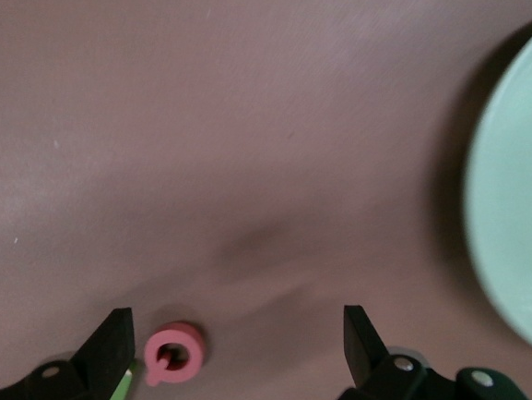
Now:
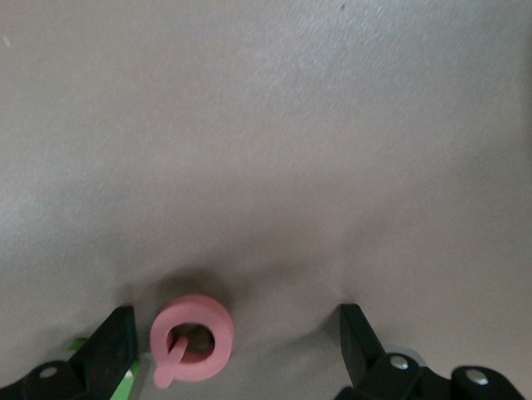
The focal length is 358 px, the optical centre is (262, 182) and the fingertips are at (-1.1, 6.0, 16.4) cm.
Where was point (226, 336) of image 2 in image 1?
[199, 353]
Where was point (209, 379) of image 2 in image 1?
[186, 381]
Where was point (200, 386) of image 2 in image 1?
[179, 386]
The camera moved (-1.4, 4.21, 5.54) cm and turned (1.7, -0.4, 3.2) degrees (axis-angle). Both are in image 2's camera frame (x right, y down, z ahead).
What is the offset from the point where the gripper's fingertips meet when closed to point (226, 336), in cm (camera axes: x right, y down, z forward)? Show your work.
Match in image 1: (199, 353)
Lens distortion: small
Corrected for the turn = (199, 353) rotated by (-1.7, 0.4, -3.2) degrees = (211, 369)
Disparity in y = 369 - 336 = 33 px
Pixels from centre = 369 - 182 = 187 px
Depth = (focal length * move down - pixels from centre * move ahead) / disparity = (358 * 4.21 - 187 * 5.54) / 33 = (1507.18 - 1035.98) / 33 = 471.2 / 33 = 14.3 cm
Right of the camera = (x - centre x) * depth / focal length = (226 - 262) * 14.3 / 358 = -1.4 cm
Down from the camera = (y - centre y) * depth / focal length = (336 - 182) * 14.3 / 358 = 6.2 cm
From the fingertips = (right, down, depth) - fingertips = (-1.4, 6.2, 14.3) - (-1.1, 6.0, 16.4) = (-0.3, 0.2, -2.1) cm
Would closing now pinch that exact spot? yes
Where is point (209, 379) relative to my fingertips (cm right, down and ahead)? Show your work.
Match in image 1: (186, 381)
Lens distortion: small
Corrected for the turn = (186, 381) rotated by (-1.7, 0.4, -3.2) degrees = (199, 399)
Disparity in y = 399 - 379 = 20 px
Pixels from centre = 399 - 182 = 217 px
Depth = (focal length * move down - pixels from centre * move ahead) / disparity = (358 * 4.21 - 217 * 5.54) / 20 = (1507.18 - 1202.18) / 20 = 305 / 20 = 15.2 cm
Right of the camera = (x - centre x) * depth / focal length = (209 - 262) * 15.2 / 358 = -2.3 cm
Down from the camera = (y - centre y) * depth / focal length = (379 - 182) * 15.2 / 358 = 8.4 cm
From the fingertips = (right, down, depth) - fingertips = (-2.3, 8.4, 15.2) - (-1.1, 6.0, 16.4) = (-1.2, 2.4, -1.2) cm
Would closing now pinch that exact spot? no
